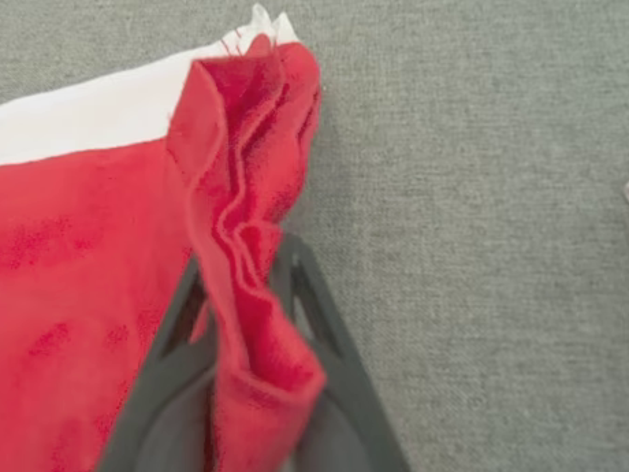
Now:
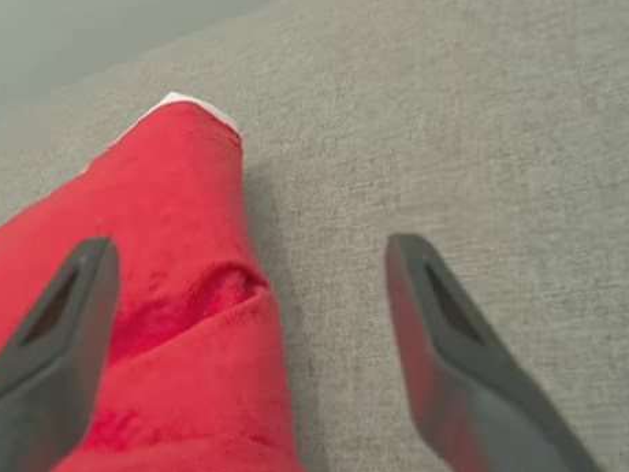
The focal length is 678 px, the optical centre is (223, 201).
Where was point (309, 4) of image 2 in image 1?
out of view
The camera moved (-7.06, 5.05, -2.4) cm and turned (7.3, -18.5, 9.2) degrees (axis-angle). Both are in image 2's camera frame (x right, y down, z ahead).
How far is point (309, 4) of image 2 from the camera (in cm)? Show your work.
Match in image 1: out of view, so can't triangulate
Depth ≈ 36.2 cm
